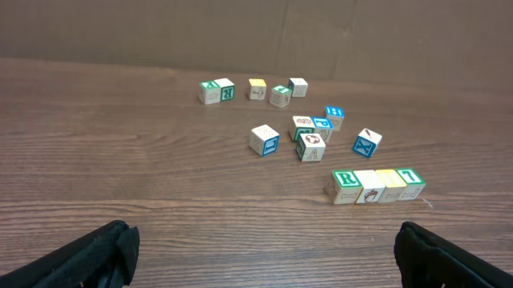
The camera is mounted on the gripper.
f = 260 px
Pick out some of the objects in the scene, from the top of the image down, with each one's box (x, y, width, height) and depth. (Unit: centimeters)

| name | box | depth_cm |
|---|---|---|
| wooden alphabet block | [289, 78, 19, 19] | 52.4 |
| wooden alphabet block | [215, 78, 20, 24] | 47.5 |
| wooden alphabet block | [247, 79, 19, 21] | 49.5 |
| wooden alphabet block | [199, 81, 21, 24] | 46.1 |
| wooden alphabet block | [269, 85, 23, 23] | 48.5 |
| wooden alphabet block | [325, 106, 20, 25] | 43.8 |
| wooden alphabet block | [289, 116, 26, 26] | 40.0 |
| wooden alphabet block | [312, 117, 21, 26] | 40.6 |
| wooden alphabet block | [249, 125, 31, 32] | 35.9 |
| wooden alphabet block | [353, 128, 29, 30] | 39.8 |
| wooden alphabet block | [297, 134, 28, 28] | 36.2 |
| wooden alphabet block | [395, 168, 31, 33] | 32.5 |
| wooden alphabet block | [325, 170, 38, 34] | 30.5 |
| wooden alphabet block | [354, 170, 32, 34] | 31.2 |
| wooden alphabet block | [376, 170, 30, 33] | 31.9 |

